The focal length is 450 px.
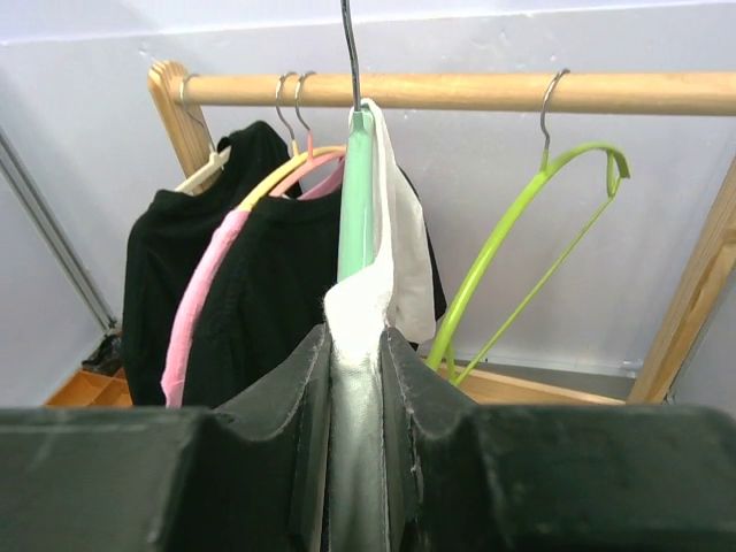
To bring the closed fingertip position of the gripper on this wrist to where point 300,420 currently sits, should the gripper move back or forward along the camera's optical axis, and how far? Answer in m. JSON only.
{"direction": "back", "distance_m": 0.075}

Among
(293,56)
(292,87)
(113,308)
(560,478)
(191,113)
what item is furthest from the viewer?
(113,308)

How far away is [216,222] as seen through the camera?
1.561ft

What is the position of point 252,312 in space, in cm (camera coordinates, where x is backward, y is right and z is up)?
(-35.3, -8.6, -2.4)

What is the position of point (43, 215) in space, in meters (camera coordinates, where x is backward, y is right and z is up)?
(-0.899, -0.642, 0.132)

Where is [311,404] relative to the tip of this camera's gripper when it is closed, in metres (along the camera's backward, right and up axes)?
(0.066, -0.007, -0.005)

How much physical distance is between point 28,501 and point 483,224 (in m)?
0.723

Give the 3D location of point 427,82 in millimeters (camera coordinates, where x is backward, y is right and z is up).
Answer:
(-364, 53, 161)

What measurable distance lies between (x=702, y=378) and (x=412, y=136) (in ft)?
1.942

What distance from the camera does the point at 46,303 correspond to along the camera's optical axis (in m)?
0.929

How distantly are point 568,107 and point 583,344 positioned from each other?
59.7 centimetres

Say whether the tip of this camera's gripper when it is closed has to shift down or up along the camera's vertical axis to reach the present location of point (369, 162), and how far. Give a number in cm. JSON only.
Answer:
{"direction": "up", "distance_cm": 6.6}

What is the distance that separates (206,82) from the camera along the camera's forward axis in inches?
17.45

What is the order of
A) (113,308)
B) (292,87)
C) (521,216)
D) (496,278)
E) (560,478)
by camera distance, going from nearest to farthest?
1. (560,478)
2. (292,87)
3. (521,216)
4. (496,278)
5. (113,308)

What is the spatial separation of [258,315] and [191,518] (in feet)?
1.088

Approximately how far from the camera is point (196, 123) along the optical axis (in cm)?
48.9

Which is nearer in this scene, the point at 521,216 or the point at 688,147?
the point at 688,147

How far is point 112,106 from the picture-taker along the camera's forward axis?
0.738 m

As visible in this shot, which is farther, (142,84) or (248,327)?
(142,84)

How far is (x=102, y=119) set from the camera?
757 mm

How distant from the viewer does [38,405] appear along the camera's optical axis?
901mm

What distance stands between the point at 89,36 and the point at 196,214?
0.449 m

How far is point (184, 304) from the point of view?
1.196 feet

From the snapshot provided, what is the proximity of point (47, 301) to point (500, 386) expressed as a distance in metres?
0.917

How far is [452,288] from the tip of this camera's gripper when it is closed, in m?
0.677

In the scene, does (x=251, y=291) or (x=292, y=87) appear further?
(x=292, y=87)

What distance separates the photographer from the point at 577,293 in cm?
75.1
